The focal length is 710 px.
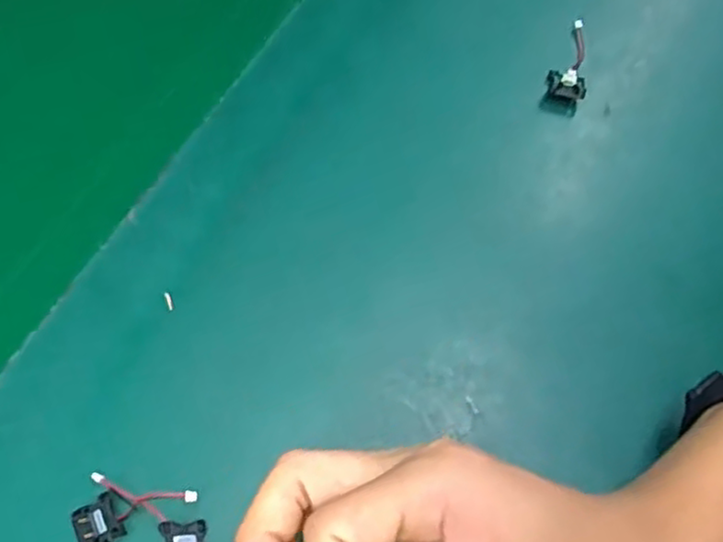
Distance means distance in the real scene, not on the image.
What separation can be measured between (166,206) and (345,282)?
0.11 meters

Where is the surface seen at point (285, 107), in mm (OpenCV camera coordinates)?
(-45, -96, 422)

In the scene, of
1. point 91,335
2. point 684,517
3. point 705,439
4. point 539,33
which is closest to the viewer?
point 684,517

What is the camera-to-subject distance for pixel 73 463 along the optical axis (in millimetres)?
332

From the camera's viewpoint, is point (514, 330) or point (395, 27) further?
point (395, 27)

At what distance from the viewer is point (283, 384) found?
34.8cm

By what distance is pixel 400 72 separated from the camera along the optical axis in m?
0.44

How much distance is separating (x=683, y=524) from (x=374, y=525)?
0.319 feet

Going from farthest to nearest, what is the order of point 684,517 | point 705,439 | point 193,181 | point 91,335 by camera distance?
point 193,181, point 91,335, point 705,439, point 684,517

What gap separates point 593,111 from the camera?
42.4 cm

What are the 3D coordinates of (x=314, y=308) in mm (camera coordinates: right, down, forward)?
(-25, 19, 367)

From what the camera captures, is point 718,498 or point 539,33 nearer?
point 718,498

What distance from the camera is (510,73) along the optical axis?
1.428 feet

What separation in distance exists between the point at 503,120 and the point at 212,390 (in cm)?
22.8

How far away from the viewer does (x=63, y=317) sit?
0.36m

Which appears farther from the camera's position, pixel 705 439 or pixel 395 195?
pixel 395 195

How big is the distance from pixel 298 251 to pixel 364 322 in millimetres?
55

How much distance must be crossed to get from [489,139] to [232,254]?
0.538ft

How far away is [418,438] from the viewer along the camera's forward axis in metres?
0.34

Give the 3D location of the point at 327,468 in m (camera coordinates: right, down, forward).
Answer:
(-0.011, 0.066, 0.234)

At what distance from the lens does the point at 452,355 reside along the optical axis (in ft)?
1.17

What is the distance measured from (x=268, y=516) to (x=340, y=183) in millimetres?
220

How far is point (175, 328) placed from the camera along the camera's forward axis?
363 millimetres
